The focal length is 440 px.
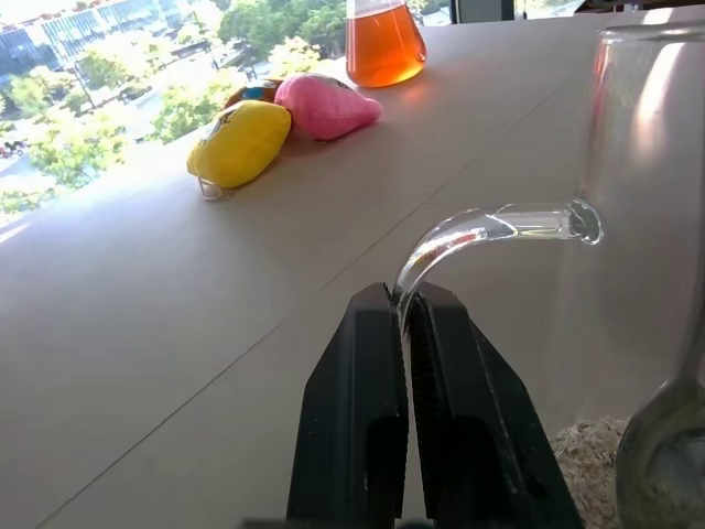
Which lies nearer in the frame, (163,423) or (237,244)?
(163,423)

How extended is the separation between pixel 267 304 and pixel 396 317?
0.625ft

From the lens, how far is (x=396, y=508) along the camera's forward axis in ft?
0.216

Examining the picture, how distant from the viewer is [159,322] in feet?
0.896

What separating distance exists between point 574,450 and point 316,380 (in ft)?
0.308

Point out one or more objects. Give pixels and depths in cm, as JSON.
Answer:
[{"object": "oatmeal", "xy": [589, 467], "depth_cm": 11.9}]

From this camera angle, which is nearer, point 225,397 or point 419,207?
point 225,397

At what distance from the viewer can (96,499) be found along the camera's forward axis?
18.6cm

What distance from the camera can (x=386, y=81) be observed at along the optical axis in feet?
1.714

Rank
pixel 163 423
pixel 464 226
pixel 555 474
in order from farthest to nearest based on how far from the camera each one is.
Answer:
pixel 163 423 > pixel 464 226 > pixel 555 474

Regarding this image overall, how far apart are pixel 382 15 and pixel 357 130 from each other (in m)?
0.151

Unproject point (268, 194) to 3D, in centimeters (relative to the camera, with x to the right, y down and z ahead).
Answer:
(-7.4, -6.5, 38.2)

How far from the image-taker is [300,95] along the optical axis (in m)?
0.403

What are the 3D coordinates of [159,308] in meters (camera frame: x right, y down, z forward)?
(-0.128, 0.026, 0.287)

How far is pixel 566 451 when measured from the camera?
0.407ft

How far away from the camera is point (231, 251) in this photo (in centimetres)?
32.1

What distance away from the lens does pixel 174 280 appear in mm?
309

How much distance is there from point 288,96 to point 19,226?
13.52 inches
